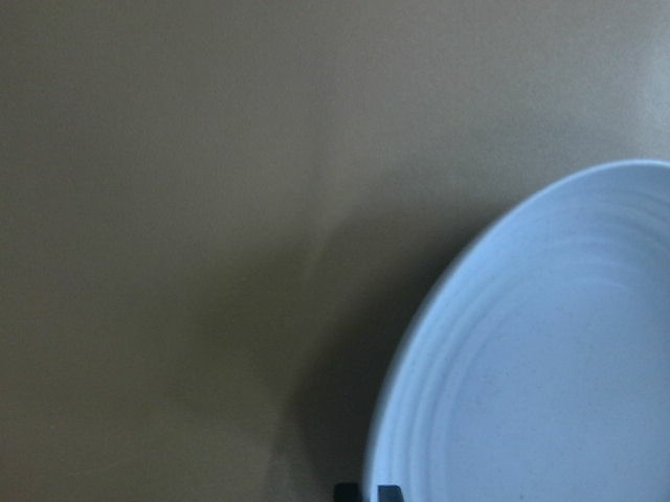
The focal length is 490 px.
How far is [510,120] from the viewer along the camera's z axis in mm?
198

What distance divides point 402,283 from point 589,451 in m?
0.106

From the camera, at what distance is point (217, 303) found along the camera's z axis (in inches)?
6.70

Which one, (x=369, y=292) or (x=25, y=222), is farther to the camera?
(x=369, y=292)

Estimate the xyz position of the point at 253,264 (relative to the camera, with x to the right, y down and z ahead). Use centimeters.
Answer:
(-2.9, 0.4, 17.3)

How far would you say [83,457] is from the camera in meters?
0.162

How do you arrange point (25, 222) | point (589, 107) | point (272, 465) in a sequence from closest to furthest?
1. point (25, 222)
2. point (272, 465)
3. point (589, 107)

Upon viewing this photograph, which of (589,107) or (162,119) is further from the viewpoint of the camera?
(589,107)

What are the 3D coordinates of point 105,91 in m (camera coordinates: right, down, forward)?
(-0.074, -0.052, 0.157)

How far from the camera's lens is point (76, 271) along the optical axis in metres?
0.157

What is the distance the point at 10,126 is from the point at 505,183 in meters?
0.177

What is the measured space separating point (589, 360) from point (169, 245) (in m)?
0.173

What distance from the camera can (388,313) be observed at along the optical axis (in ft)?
0.615

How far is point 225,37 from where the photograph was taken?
6.53 inches

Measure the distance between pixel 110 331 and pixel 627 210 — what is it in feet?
0.645

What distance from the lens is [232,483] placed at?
17.5cm

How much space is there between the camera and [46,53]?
152 millimetres

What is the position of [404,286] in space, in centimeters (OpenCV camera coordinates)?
(2.7, 1.3, 18.9)

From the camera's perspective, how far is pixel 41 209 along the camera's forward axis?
15.4cm

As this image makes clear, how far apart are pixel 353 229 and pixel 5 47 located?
12.6 centimetres

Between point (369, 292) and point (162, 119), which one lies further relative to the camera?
point (369, 292)

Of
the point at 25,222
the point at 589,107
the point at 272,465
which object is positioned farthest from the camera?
the point at 589,107

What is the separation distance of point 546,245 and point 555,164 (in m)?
0.042
